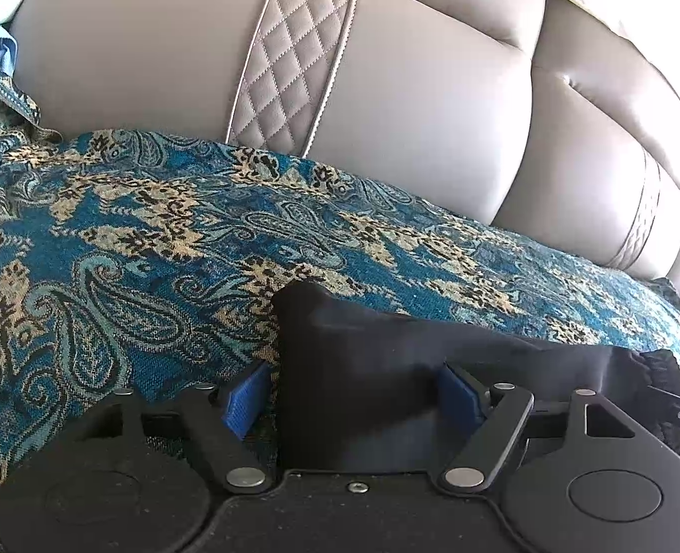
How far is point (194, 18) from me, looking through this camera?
27.4 cm
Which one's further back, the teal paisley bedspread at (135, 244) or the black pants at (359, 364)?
The teal paisley bedspread
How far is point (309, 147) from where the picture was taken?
36.1 cm
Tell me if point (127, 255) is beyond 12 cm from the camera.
Yes
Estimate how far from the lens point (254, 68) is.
30.7 cm
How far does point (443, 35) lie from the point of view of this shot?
35.0 cm
